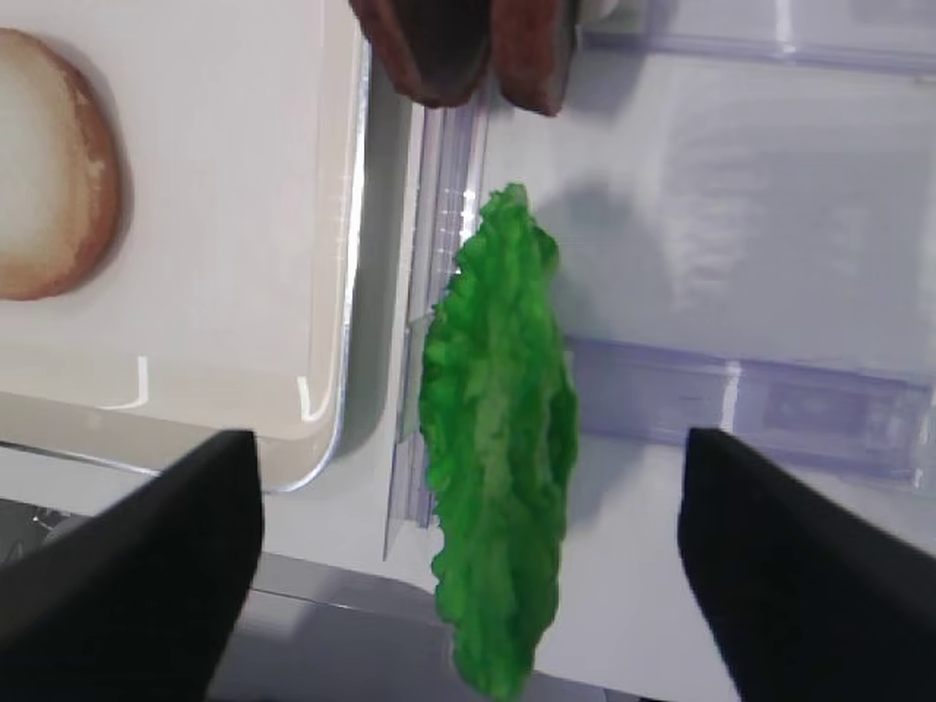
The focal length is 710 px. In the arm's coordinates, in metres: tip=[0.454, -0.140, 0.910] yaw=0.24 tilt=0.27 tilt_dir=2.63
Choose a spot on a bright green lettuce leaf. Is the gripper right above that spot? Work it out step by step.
Bright green lettuce leaf: pixel (499, 405)
Spot straight below the gripper: (498, 417)
Error right in the image ~ 0.000 m
Error up in the image ~ 0.002 m
Image right, in the arm's axes = (cos(yaw), sin(yaw)) = (cos(0.24), sin(0.24)) = (0.971, 0.238)
Image up, in the arm's axes = (-sin(yaw), cos(yaw)) = (-0.238, 0.971)
Move = error right * image right + error up * image up = 0.000 * (0.971, 0.238) + 0.002 * (-0.238, 0.971) = (0.000, 0.002) m
New position = tip + move = (0.454, -0.140) + (0.000, 0.002) = (0.454, -0.138) m
Length of the move = sqrt(0.000**2 + 0.002**2) = 0.002 m
Lined up (within 0.02 m)? 0.002 < 0.02, so yes
